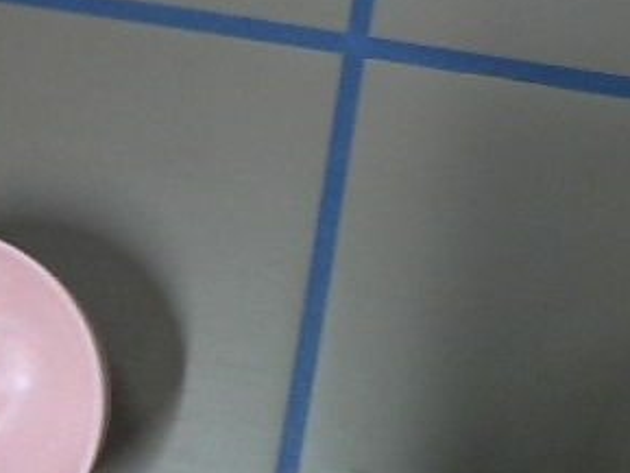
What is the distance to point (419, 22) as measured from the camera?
441 mm

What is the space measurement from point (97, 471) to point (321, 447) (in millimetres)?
96

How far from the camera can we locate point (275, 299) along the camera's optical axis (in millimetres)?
440

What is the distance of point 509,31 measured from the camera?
0.435 meters

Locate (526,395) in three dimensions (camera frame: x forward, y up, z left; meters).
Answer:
(0.423, -0.068, -0.090)

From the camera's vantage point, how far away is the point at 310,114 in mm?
444

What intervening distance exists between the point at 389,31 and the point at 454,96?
0.133 ft

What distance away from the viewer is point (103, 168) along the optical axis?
454 mm

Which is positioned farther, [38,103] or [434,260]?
[38,103]

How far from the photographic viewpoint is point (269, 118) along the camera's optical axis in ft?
1.465

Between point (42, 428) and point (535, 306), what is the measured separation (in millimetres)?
213

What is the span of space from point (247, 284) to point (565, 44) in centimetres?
17.3

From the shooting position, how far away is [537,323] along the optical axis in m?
0.425

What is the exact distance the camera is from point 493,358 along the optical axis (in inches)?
16.77

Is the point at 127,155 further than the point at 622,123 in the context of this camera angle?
Yes

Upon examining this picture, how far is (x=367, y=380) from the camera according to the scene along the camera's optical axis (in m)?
0.432

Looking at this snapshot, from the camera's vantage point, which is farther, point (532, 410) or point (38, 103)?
point (38, 103)

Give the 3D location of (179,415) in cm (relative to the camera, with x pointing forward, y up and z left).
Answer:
(44.1, -7.6, 5.7)

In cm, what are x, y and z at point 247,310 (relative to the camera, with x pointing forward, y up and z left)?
(44.1, -3.2, 2.8)

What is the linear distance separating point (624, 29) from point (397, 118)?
0.107m
